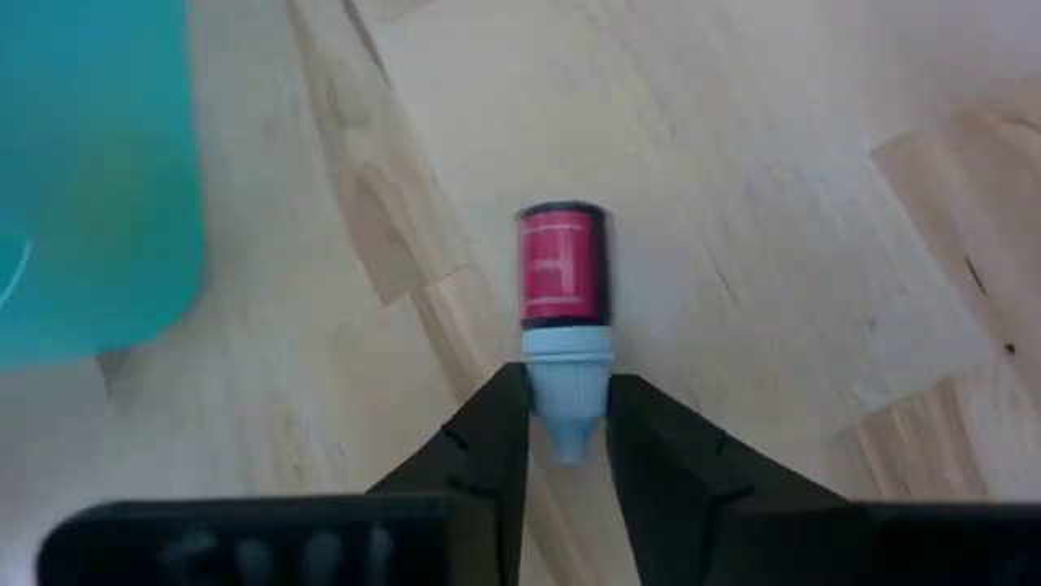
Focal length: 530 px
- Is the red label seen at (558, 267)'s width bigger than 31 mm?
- no
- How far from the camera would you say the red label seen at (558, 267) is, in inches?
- 3.9 in
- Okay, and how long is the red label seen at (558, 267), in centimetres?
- 2.0 cm
